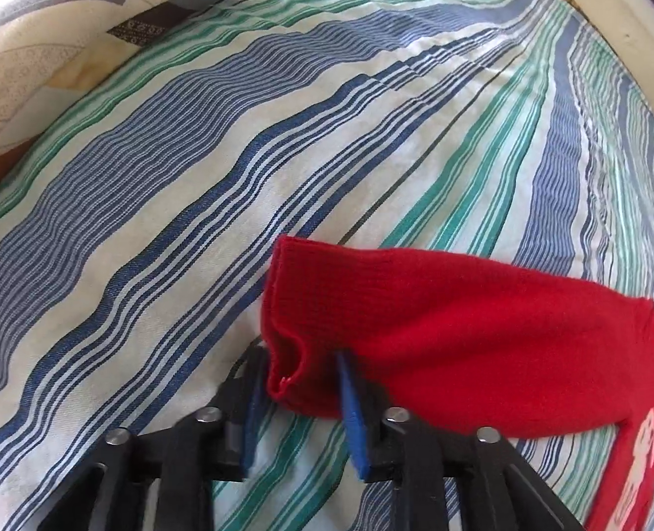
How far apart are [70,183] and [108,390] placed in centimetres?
9.0

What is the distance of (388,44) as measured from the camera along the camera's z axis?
18.0 centimetres

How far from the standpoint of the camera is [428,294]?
0.110 meters

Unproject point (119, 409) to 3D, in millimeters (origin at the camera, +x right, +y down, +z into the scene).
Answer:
(-70, 49, 78)

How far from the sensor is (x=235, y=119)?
12.2 centimetres

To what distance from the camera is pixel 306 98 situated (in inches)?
5.21

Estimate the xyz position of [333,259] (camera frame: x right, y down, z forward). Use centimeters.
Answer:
(0.2, -0.2, 10.3)

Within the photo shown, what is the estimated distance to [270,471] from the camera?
8.4 cm

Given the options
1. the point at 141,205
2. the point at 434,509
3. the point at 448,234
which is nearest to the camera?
the point at 434,509

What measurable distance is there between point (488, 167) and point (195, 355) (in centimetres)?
17.9

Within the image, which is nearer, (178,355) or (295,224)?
(178,355)

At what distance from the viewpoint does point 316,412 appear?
0.306ft

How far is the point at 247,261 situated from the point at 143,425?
0.070 meters

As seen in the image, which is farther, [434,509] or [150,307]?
[150,307]

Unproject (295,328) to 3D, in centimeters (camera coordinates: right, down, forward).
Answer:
(-1.0, 2.1, 9.7)

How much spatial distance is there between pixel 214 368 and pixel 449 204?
120mm

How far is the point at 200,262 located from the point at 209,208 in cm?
2.1

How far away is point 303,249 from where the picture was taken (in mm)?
100

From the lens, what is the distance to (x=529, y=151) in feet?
0.600

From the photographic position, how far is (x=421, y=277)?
0.109 metres

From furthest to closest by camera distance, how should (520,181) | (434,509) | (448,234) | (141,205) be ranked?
1. (520,181)
2. (448,234)
3. (141,205)
4. (434,509)

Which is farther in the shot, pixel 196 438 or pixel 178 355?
pixel 178 355

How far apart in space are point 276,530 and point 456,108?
24.2 centimetres
